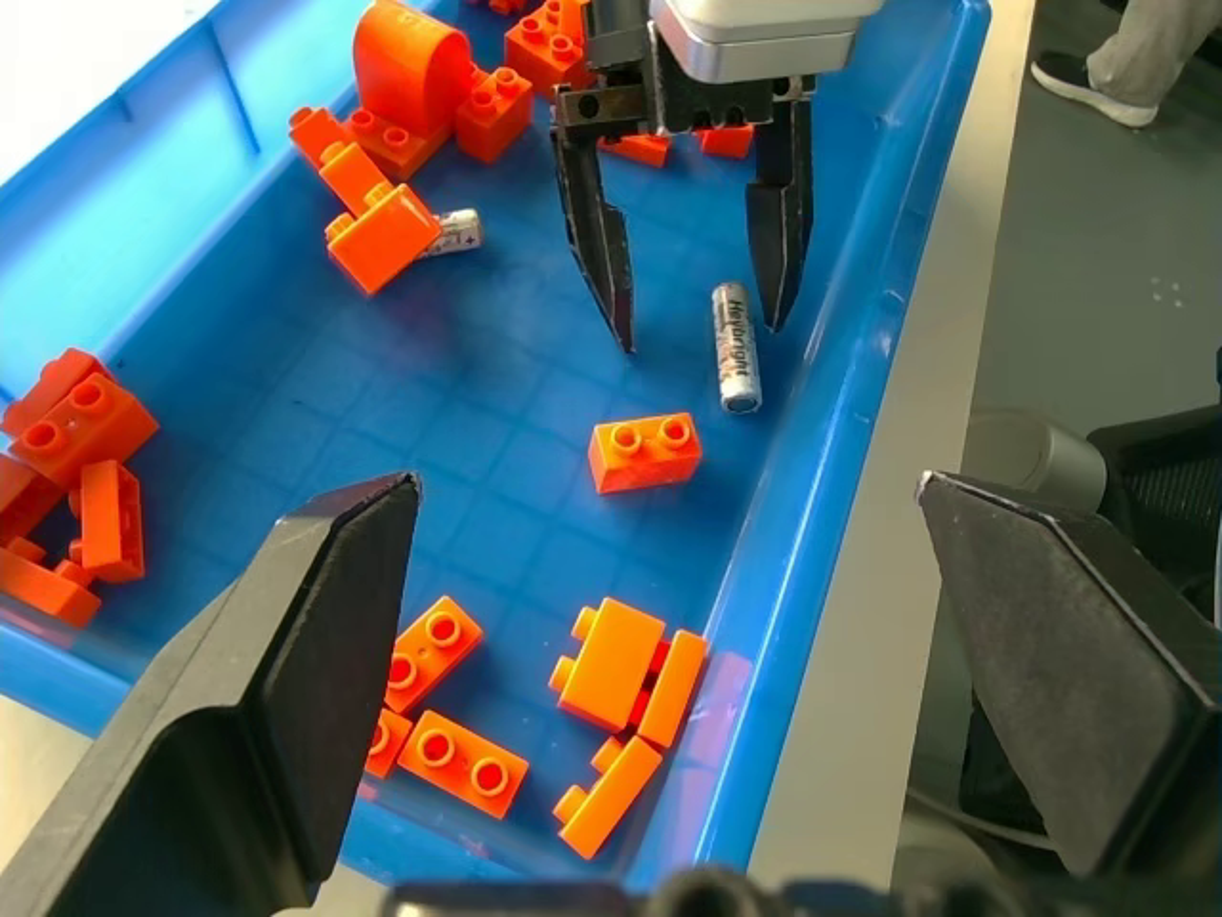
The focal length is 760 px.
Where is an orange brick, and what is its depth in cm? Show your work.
Pixel: (447, 755)
Opposite edges: (410, 736), (515, 792)
Apparent span = sqrt((515 - 410)**2 + (792 - 736)**2) = 119 px
Actual span ~ 2.8 cm
Distance from the camera = focal length * actual span / apparent span = 760 * 2.8 / 119 = 17.9 cm
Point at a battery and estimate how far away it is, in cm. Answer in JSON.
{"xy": [732, 304], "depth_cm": 24.9}
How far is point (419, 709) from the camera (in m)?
0.192
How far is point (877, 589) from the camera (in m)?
0.229
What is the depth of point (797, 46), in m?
0.154
